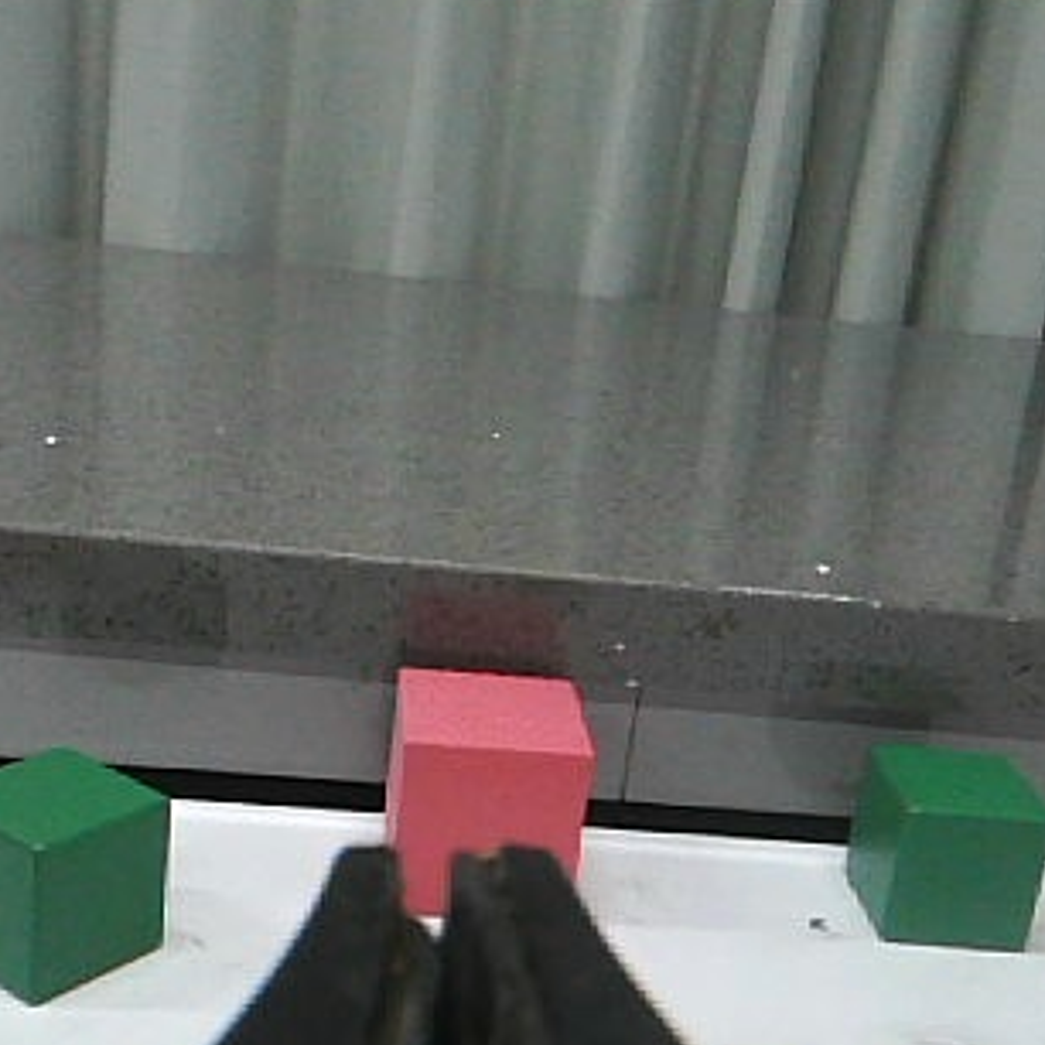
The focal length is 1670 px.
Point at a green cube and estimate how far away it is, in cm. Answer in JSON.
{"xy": [46, 848], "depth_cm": 44.7}
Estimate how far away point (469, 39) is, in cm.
109.4
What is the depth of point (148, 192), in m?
1.125
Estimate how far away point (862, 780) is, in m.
0.602
